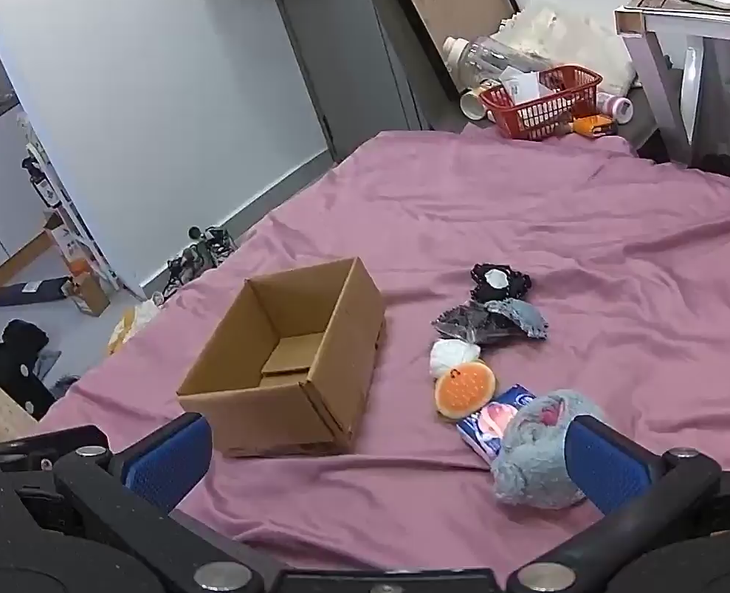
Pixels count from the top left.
Tell me the distance between the camera and the surface at (272, 114). Use inches. Tell me briefly. 74 inches or so.
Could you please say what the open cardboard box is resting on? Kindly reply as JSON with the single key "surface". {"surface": "pink cloth"}
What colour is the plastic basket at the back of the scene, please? Red
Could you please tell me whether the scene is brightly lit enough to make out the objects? Yes, it's well lit
Determine the distance from the orange round plush at (464, 387) to the grey fluffy plush at (540, 449). Use inches. Answer in a sentence. They're about 4 inches apart.
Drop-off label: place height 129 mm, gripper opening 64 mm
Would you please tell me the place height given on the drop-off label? The place height is 129 mm.
